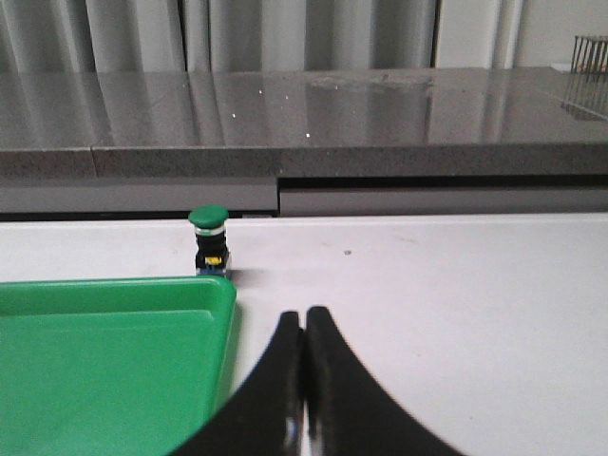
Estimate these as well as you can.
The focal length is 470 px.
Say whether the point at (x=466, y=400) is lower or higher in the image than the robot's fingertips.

lower

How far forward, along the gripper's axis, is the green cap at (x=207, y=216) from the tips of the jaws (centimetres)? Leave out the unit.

31.3

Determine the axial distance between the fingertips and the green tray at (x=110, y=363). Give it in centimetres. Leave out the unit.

21.0

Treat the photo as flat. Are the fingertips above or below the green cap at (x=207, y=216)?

below

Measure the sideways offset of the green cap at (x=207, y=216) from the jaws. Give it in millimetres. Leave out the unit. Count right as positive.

-93

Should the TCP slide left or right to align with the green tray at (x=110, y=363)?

left

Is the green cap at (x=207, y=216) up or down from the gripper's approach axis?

down

